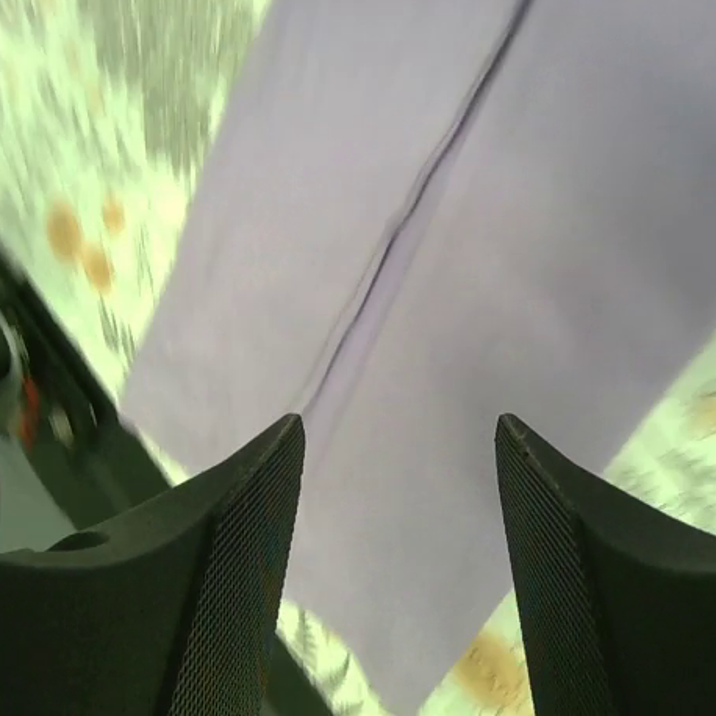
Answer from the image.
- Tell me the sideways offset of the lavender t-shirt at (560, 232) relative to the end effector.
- 57 mm right, roughly.
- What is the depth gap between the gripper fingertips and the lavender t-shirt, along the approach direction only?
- Still 93 mm.
